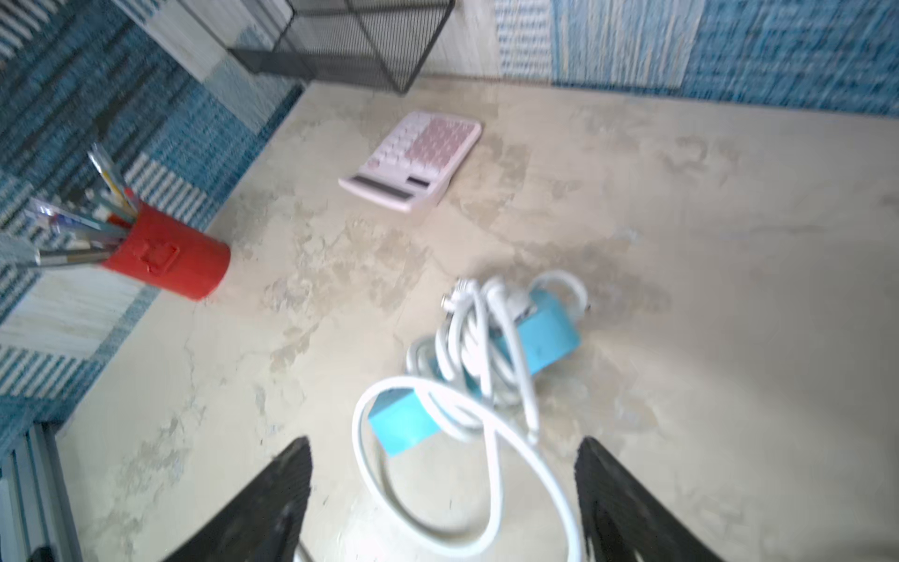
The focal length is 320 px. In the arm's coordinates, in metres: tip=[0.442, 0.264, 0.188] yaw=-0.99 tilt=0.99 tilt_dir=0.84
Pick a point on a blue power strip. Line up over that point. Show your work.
Blue power strip: pixel (401, 422)
Where the gripper would land: (528, 456)
Offset right in the picture ≈ -0.077 m
Offset up in the picture ≈ 0.019 m
Picture right, in the arm's axes = (cos(yaw), sin(yaw)) = (cos(-0.99), sin(-0.99)) = (0.549, -0.836)
Picture up, in the arm's axes = (-sin(yaw), cos(yaw)) = (0.836, 0.549)
Move = offset right * picture right + offset up * picture up = -0.077 * (0.549, -0.836) + 0.019 * (0.836, 0.549) = (-0.026, 0.075) m
New position = tip + move = (0.442, 0.264) + (-0.026, 0.075) = (0.416, 0.339) m
Length of the move = sqrt((-0.026)^2 + 0.075^2) = 0.079 m
Lined up before moving (within 0.02 m)? 0.079 >= 0.02, so no
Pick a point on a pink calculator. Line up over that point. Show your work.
Pink calculator: pixel (404, 176)
Where the gripper would land: (528, 456)
Offset right in the picture ≈ -0.105 m
Offset up in the picture ≈ 0.264 m
Picture right, in the arm's axes = (cos(yaw), sin(yaw)) = (cos(-0.99), sin(-0.99)) = (0.549, -0.836)
Picture up, in the arm's axes = (-sin(yaw), cos(yaw)) = (0.836, 0.549)
Move = offset right * picture right + offset up * picture up = -0.105 * (0.549, -0.836) + 0.264 * (0.836, 0.549) = (0.163, 0.233) m
New position = tip + move = (0.442, 0.264) + (0.163, 0.233) = (0.605, 0.497) m
Length of the move = sqrt(0.163^2 + 0.233^2) = 0.284 m
Lined up before moving (within 0.02 m)? 0.284 >= 0.02, so no
